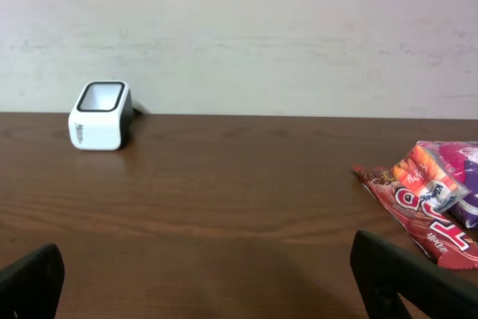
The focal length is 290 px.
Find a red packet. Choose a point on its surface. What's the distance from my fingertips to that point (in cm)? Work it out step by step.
Where the fingertips would meet: pixel (198, 263), depth ≈ 9.5 cm
Red packet: pixel (448, 246), depth ≈ 27.7 cm
Ahead = object depth - fingertip depth = 27.7 - 9.5 = 18.2 cm
Right of the fingertips ≈ 24.3 cm
Down from the fingertips ≈ 5.1 cm
Total distance = sqrt(ahead^2 + right^2 + down^2) = sqrt(18.2^2 + 24.3^2 + 5.1^2) = 30.8 cm
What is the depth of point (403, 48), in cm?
50.0
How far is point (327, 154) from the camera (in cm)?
47.0
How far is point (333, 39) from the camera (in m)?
0.503
